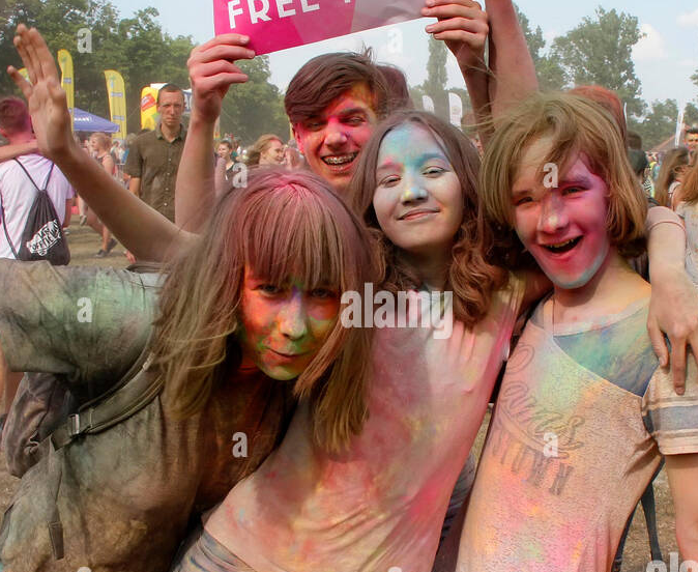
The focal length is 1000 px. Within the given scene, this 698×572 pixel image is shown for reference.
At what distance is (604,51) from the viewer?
214ft

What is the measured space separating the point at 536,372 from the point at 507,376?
0.09 m

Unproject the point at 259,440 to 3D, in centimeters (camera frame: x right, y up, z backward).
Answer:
(-20, -34, -217)

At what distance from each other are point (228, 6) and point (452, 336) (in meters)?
1.13

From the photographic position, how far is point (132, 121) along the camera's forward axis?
56074mm

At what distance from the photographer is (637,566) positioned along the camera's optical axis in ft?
17.6

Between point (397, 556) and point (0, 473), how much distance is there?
17.2ft

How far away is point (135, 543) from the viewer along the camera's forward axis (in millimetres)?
2142

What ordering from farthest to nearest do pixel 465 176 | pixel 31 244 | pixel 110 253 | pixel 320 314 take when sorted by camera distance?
pixel 110 253 → pixel 31 244 → pixel 465 176 → pixel 320 314

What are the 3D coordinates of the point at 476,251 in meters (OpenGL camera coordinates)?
(0.29, 0.08, -2.24)

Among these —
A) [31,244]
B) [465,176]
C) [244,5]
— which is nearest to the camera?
[465,176]

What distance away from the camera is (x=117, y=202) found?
7.76 ft

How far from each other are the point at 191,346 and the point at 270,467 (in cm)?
39

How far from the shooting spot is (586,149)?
2140 mm

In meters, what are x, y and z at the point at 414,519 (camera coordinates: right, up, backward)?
(0.14, -0.51, -2.16)

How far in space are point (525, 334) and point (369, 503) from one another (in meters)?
0.55

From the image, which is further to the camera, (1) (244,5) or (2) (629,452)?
(1) (244,5)

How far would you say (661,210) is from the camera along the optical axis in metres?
2.43

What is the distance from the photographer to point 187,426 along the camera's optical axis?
2077mm

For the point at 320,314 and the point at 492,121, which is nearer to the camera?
the point at 320,314

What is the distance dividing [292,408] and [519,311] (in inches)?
23.0

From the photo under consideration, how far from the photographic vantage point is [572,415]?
6.96 feet

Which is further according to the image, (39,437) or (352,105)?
(352,105)
